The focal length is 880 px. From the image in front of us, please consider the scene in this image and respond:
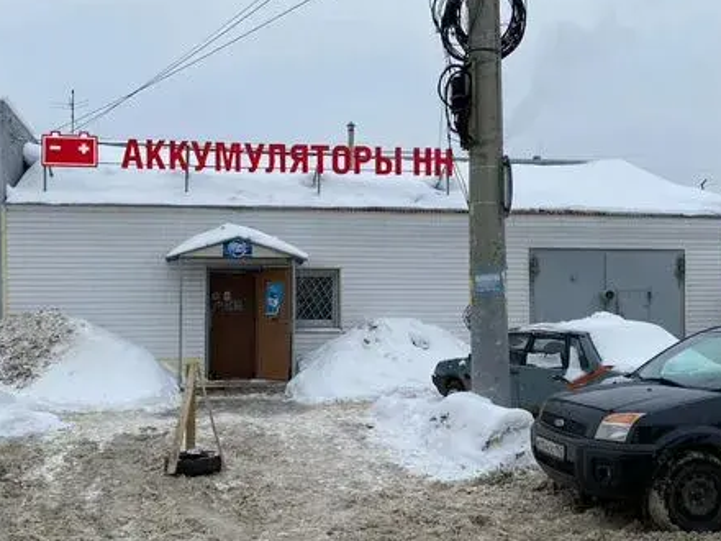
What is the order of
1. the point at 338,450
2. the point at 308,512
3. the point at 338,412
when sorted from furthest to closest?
the point at 338,412, the point at 338,450, the point at 308,512

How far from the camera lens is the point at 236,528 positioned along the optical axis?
668 cm

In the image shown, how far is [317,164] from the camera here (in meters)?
17.7

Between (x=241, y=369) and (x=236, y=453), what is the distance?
7.73m

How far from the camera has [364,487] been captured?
7971 millimetres

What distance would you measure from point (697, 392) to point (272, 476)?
12.6 feet

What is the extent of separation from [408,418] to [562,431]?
371 cm

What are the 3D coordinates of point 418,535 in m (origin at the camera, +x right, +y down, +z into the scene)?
(0.43, 1.94, 6.47)

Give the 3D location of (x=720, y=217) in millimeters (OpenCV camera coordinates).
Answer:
(7568, -1119, 18901)

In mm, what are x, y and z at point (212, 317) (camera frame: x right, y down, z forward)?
(-2835, 893, 16718)

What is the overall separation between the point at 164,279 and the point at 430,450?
329 inches

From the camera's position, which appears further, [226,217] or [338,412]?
[226,217]

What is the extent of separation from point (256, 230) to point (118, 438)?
23.7ft

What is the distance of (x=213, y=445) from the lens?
959 centimetres

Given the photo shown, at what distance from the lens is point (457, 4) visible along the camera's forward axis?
1030 cm

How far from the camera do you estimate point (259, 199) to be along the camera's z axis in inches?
672

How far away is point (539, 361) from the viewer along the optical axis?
1123 centimetres

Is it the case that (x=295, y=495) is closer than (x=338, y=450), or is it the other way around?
(x=295, y=495)

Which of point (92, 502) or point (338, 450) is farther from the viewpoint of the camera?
point (338, 450)

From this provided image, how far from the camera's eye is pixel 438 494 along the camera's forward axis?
7696 millimetres

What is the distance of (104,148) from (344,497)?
13717mm

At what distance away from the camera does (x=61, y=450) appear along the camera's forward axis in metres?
9.19

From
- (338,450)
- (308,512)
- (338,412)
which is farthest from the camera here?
(338,412)
